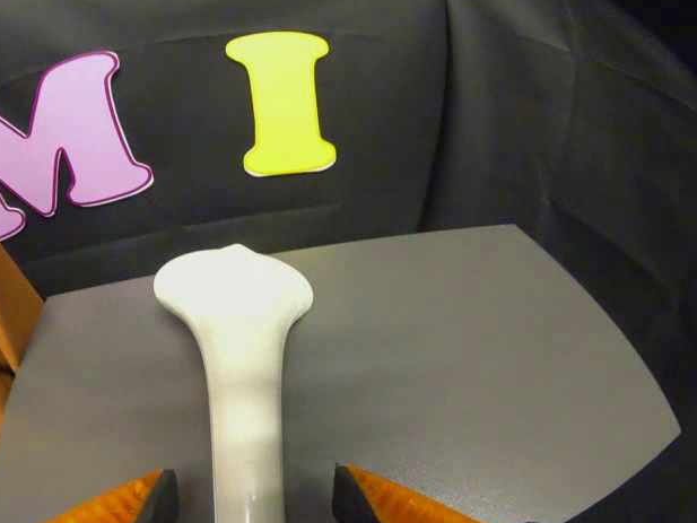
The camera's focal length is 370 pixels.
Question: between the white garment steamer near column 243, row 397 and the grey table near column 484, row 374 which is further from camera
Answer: the grey table

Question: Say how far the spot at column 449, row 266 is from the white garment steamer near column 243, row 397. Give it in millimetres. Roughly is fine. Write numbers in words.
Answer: two hundred thirty-six millimetres

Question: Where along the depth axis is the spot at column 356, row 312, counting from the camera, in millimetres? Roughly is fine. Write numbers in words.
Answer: two hundred seventy-eight millimetres

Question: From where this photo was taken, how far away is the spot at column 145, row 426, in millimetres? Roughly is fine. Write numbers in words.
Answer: one hundred seventy-seven millimetres

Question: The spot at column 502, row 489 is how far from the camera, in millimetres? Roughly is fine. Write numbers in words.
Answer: one hundred fifty-eight millimetres

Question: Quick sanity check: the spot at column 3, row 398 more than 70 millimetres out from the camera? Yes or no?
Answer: yes

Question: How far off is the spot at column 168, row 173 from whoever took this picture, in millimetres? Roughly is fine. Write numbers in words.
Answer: five hundred twenty-five millimetres

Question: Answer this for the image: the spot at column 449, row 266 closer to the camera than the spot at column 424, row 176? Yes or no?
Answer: yes

